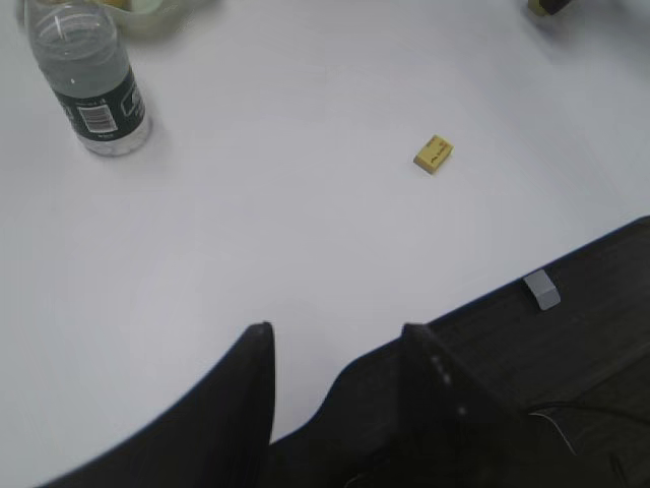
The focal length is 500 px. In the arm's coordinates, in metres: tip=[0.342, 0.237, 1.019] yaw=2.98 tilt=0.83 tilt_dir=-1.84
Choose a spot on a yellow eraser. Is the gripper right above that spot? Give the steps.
Yellow eraser: at (437, 151)
Where the gripper would land: (289, 432)
Offset right in the image ≈ 0.123 m
Offset up in the image ≈ 0.234 m
Image right, in the arm's axes = (cos(yaw), sin(yaw)) = (cos(2.98), sin(2.98)) = (-0.987, 0.161)
Image up, in the arm's axes = (-sin(yaw), cos(yaw)) = (-0.161, -0.987)
Move = offset right × image right + offset up × image up = 0.123 × (-0.987, 0.161) + 0.234 × (-0.161, -0.987) = (-0.159, -0.211) m
New position = tip + move = (0.342, 0.237) + (-0.159, -0.211) = (0.183, 0.026) m
Distance to move = √((-0.159)² + (-0.211)²) = 0.264 m
Lined up (within 0.02 m)? 0.264 ≥ 0.02, so no
